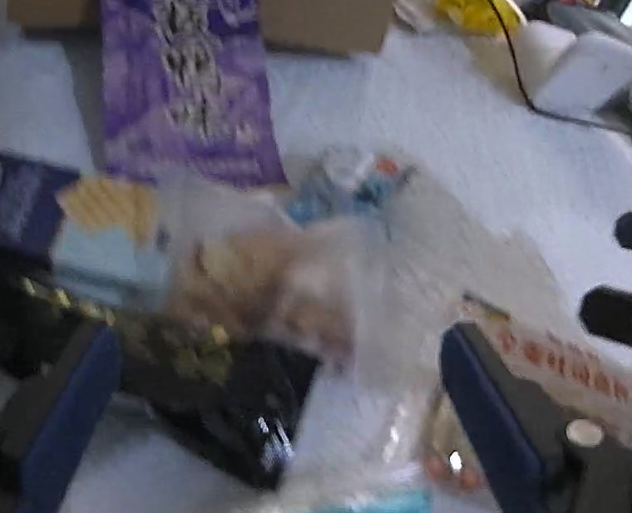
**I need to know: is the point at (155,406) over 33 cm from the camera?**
no

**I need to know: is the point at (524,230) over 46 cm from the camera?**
no

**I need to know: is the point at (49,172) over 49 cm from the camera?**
no

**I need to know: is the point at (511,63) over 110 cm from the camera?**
no

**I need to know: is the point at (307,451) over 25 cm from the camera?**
no

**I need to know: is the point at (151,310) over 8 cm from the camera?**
yes

